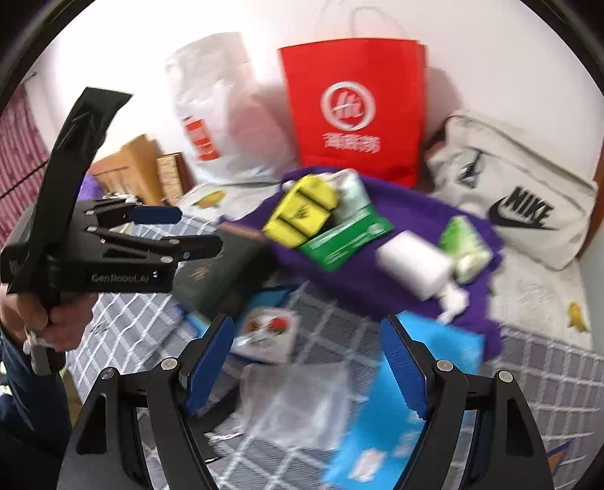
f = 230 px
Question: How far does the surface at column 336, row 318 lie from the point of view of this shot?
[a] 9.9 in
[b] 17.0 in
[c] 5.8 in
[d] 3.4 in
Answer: a

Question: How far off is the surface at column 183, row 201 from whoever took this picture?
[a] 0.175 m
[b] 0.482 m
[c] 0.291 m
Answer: b

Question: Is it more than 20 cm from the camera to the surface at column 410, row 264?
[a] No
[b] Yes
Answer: b

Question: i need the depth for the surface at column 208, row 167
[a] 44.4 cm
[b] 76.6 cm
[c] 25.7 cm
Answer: a

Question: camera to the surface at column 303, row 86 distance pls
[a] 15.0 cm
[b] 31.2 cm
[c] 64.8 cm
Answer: b

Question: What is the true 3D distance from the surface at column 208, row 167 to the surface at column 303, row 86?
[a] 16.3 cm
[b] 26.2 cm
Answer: b

